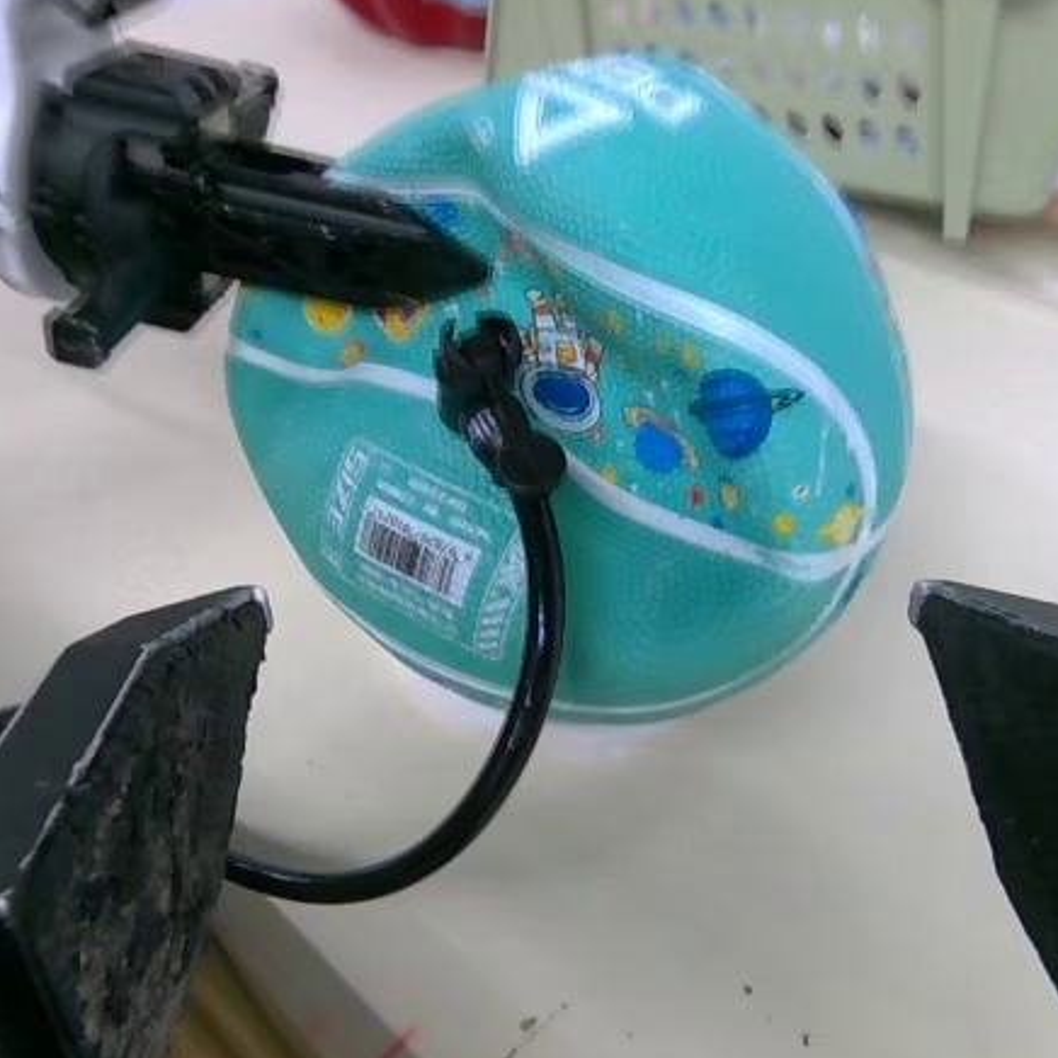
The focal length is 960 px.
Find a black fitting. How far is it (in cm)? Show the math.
Position in the image: (476, 362)
Edges: (464, 333), (524, 497)
Span in the image = √((524 - 464)² + (497 - 333)²) = 175 px
Actual span ≈ 3.8 cm
Depth = focal length · actual span / span in the image = 960 · 3.8 / 175 = 20.8 cm
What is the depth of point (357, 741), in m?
0.281
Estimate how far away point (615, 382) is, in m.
0.208
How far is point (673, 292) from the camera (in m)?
0.193
